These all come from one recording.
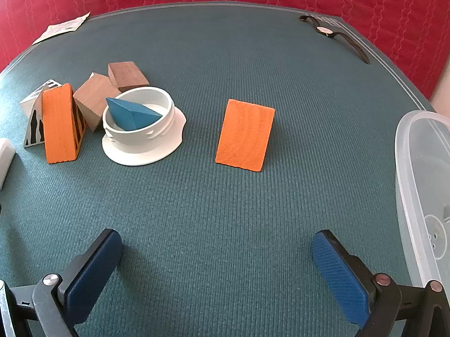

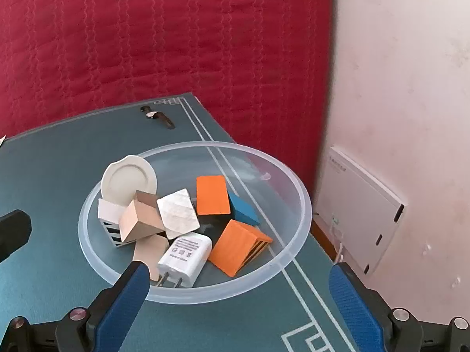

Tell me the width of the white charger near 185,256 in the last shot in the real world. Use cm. I'd put it at 3.2cm.
